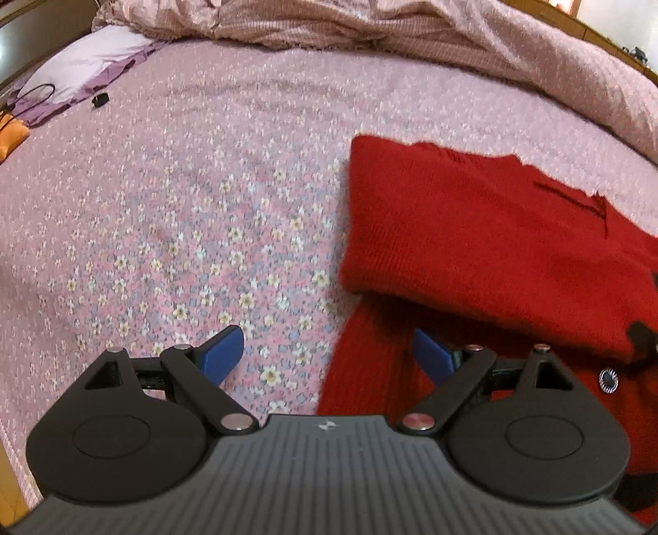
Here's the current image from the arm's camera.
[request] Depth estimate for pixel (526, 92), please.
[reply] 17.7 inches
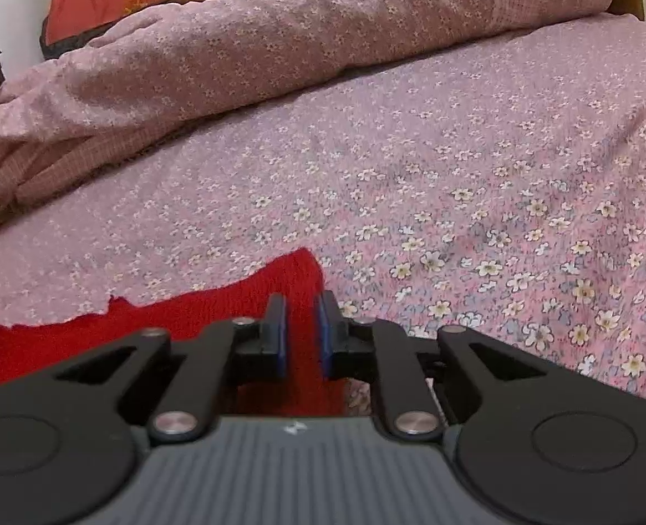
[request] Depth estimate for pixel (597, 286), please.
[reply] 5.8 inches
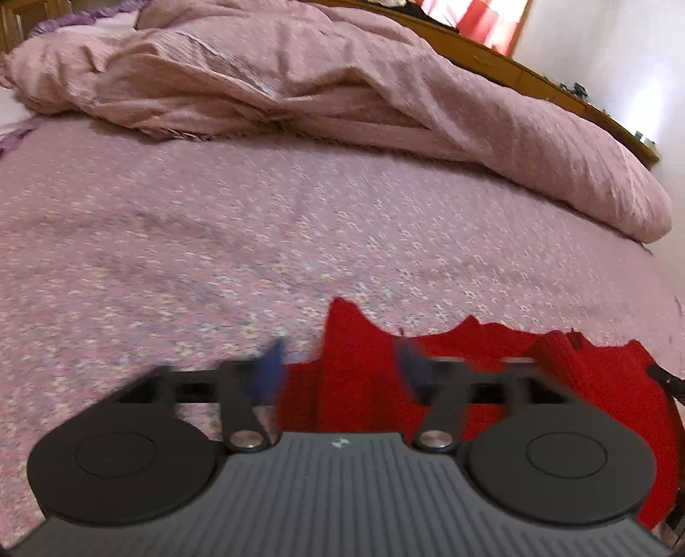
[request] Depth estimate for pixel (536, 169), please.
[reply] 18.7 inches
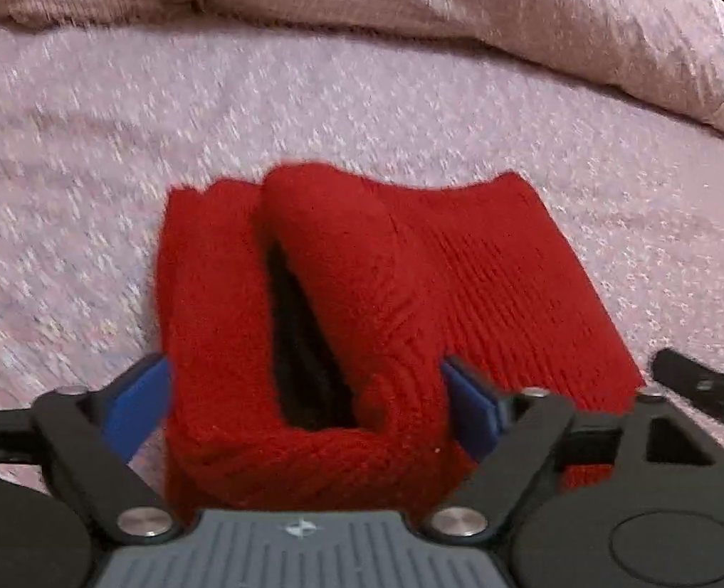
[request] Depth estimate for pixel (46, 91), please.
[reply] 14.2 inches
